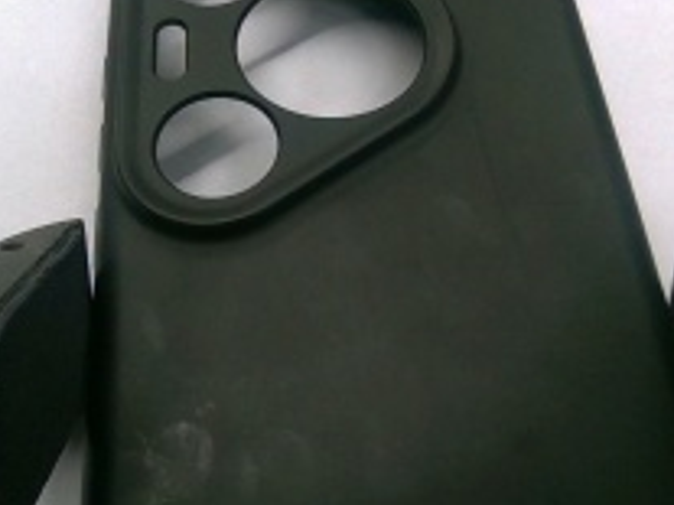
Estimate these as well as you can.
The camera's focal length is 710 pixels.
[request] Need the farther of the point at (1, 379) and the point at (366, 34) from the camera.
[reply] point at (366, 34)
[request] For this image, determine the depth of the point at (545, 138). (Unit: inches)
[reply] 4
[request] Quick one: depth of the point at (564, 461) (inches)?
[reply] 3
[request] Of the two, the point at (291, 340) and the point at (50, 174), which is closest to the camera?
[reply] point at (291, 340)
[request] Tell me how far it is between the point at (366, 34) and the point at (564, 461). (Unit: inches)
[reply] 3
[request] From the camera, how far is the point at (102, 444) (inches)?
[reply] 3
[request] what's the real distance the point at (50, 174) to the point at (1, 379)
(Unit: inches)
[reply] 2
